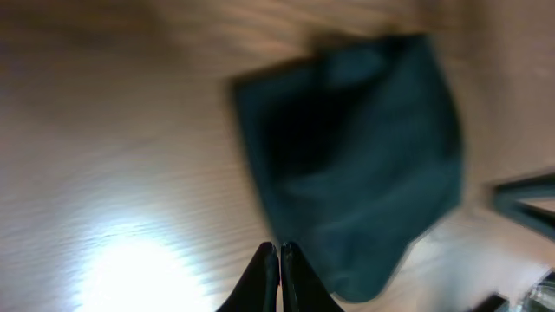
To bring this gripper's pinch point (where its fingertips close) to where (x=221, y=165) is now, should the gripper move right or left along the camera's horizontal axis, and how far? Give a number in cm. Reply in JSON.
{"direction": "left", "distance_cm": 4.2}

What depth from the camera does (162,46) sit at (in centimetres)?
17.7

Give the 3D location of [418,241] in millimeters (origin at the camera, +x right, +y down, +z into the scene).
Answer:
(178, 109, 360)

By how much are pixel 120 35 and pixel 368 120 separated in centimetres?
19.9

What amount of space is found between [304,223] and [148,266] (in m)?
0.120

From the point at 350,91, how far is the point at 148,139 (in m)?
0.163

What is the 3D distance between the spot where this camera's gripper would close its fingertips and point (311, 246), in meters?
0.158

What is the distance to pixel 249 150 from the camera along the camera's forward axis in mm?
216

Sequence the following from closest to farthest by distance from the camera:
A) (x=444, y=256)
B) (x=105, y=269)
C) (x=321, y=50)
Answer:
1. (x=105, y=269)
2. (x=321, y=50)
3. (x=444, y=256)

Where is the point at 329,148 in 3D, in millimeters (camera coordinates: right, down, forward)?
(42, -7, 236)

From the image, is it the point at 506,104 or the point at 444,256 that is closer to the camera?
the point at 444,256

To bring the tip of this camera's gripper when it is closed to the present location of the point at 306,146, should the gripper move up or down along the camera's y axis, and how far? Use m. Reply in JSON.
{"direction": "up", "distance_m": 0.042}

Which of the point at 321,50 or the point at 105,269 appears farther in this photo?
the point at 321,50

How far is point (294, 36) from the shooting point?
0.229m

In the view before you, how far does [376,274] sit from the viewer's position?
0.949 feet

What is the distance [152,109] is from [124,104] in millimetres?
16

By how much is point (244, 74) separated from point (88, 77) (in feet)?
0.322

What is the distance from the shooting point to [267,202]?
224 mm

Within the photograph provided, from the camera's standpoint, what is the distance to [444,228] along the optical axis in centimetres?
39.3

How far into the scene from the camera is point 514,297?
58.3 centimetres

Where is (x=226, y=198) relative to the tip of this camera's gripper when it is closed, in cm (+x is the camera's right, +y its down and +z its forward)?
(-3.9, -0.2, 11.7)

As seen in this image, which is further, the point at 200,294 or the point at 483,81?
the point at 483,81

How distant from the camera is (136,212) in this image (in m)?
0.179

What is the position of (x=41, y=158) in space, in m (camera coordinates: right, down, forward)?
(-0.129, 0.001, 0.151)

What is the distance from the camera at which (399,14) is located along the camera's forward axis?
0.296 meters

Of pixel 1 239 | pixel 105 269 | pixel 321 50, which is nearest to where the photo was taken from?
pixel 1 239

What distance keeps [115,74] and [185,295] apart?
0.514ft
